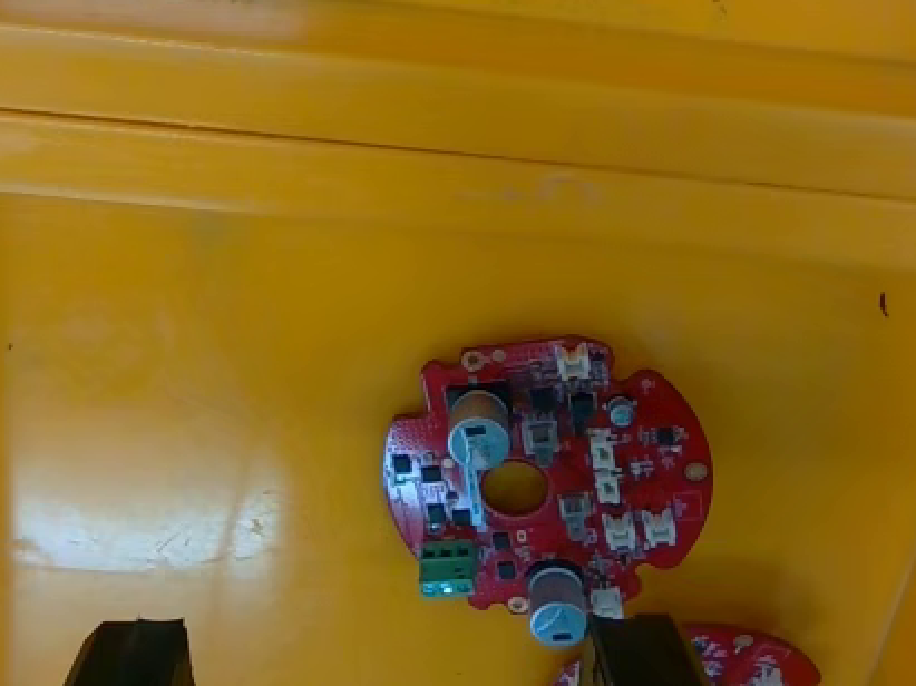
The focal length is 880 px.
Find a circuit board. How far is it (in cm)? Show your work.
Position in the image: (616, 479)
Opposite edges: (384, 471), (711, 479)
Size in the image = sqrt((711 - 384)**2 + (479 - 471)**2) = 327 px
Real size ~ 9.1 cm
Depth = focal length * real size / size in the image = 880 * 9.1 / 327 = 24.5 cm
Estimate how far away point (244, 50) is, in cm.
15.2
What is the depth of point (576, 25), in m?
0.21
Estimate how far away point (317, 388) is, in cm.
24.5
